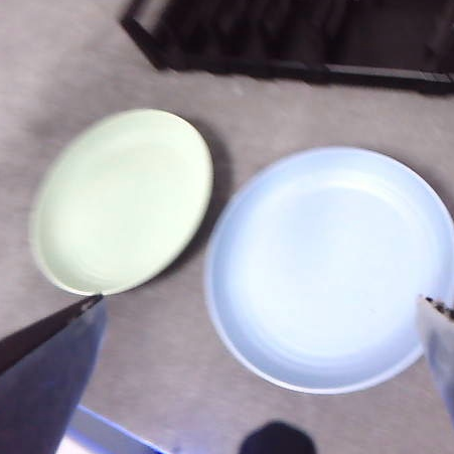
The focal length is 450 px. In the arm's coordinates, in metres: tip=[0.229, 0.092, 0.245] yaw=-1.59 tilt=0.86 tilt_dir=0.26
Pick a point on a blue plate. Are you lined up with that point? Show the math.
Blue plate: pixel (334, 266)
Going straight down, the gripper lands at: (362, 384)
Offset right in the picture ~ -0.016 m
Offset up in the picture ~ 0.094 m
Picture right, in the arm's axes = (cos(yaw), sin(yaw)) = (cos(-1.59), sin(-1.59)) = (-0.019, -1.000)
Picture up, in the arm's axes = (-sin(yaw), cos(yaw)) = (1.000, -0.019)
Move = offset right * picture right + offset up * picture up = -0.016 * (-0.019, -1.000) + 0.094 * (1.000, -0.019) = (0.094, 0.014) m
Target = tip + move = (0.229, 0.092) + (0.094, 0.014) = (0.323, 0.106) m
Length of the move = sqrt(0.094**2 + 0.014**2) = 0.095 m
Lined up (within 0.02 m)? 0.095 >= 0.02, so no
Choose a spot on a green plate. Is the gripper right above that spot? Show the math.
Green plate: pixel (123, 200)
Going straight down, the gripper lands at: (362, 384)
Offset right in the picture ~ -0.236 m
Offset up in the picture ~ 0.188 m
Picture right, in the arm's axes = (cos(yaw), sin(yaw)) = (cos(-1.59), sin(-1.59)) = (-0.019, -1.000)
Picture up, in the arm's axes = (-sin(yaw), cos(yaw)) = (1.000, -0.019)
Move = offset right * picture right + offset up * picture up = -0.236 * (-0.019, -1.000) + 0.188 * (1.000, -0.019) = (0.192, 0.232) m
Target = tip + move = (0.229, 0.092) + (0.192, 0.232) = (0.421, 0.324) m
Length of the move = sqrt(0.192**2 + 0.232**2) = 0.301 m
Lined up (within 0.02 m)? 0.301 >= 0.02, so no
